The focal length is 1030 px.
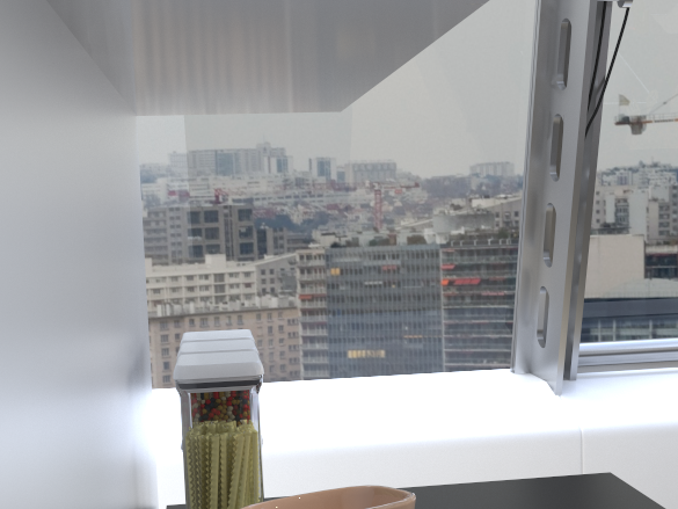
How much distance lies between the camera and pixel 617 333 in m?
3.73

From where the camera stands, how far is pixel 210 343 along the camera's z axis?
1.47m

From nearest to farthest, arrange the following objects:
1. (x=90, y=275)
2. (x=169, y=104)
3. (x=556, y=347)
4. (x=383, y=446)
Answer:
1. (x=90, y=275)
2. (x=169, y=104)
3. (x=383, y=446)
4. (x=556, y=347)

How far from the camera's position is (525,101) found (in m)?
3.40

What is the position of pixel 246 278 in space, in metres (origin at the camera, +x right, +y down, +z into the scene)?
(-0.31, 0.08, 3.48)

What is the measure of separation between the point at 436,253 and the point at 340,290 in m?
0.35

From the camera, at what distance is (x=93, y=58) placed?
3.53 ft

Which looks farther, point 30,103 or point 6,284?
point 30,103

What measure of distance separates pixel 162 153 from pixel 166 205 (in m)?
0.17

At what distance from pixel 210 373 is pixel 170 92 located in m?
0.39

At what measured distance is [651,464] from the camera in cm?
325

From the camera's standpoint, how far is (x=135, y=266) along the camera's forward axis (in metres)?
1.51

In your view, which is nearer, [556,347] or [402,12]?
[402,12]

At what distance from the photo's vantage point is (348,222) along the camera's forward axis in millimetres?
3459

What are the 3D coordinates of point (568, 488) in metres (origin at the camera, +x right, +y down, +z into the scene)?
(0.40, 0.41, 1.76)

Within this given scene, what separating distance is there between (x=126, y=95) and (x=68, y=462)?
77cm

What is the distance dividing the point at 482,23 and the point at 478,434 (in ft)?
4.26

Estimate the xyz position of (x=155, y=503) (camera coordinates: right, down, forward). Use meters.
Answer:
(-0.30, 0.41, 1.69)

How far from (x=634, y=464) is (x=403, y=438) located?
76 centimetres

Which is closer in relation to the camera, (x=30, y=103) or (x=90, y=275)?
(x=30, y=103)

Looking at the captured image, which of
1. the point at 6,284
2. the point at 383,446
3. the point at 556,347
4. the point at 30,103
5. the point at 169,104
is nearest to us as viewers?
the point at 6,284

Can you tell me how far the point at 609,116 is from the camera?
136 inches

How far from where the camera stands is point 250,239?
11.3ft
